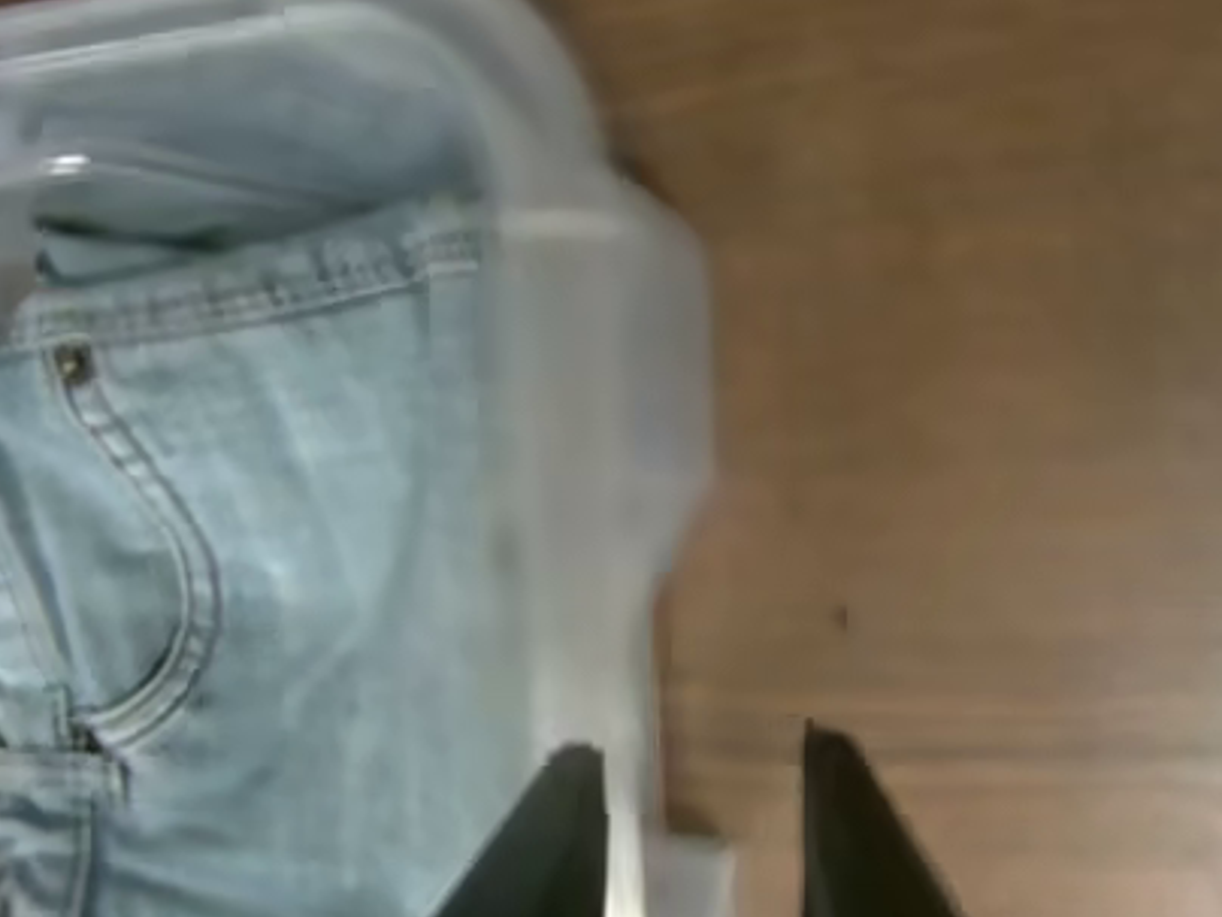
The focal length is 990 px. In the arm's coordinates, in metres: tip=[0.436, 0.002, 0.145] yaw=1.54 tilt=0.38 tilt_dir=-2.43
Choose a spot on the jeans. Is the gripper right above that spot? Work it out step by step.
Jeans: pixel (219, 564)
Going straight down, the gripper lands at: (830, 489)
Error right in the image ≈ -0.151 m
Error up in the image ≈ -0.023 m
Image right, in the arm's axes = (cos(yaw), sin(yaw)) = (cos(1.54), sin(1.54)) = (0.031, 1.000)
Image up, in the arm's axes = (-sin(yaw), cos(yaw)) = (-1.000, 0.031)
Move = error right · image right + error up · image up = -0.151 · (0.031, 1.000) + (-0.023) · (-1.000, 0.031) = (0.018, -0.152) m
Goal = tip + move = (0.436, 0.002) + (0.018, -0.152) = (0.454, -0.150) m
Distance to move = √(0.018² + (-0.152)²) = 0.153 m
Lined up (within 0.02 m)? 0.153 ≥ 0.02, so no
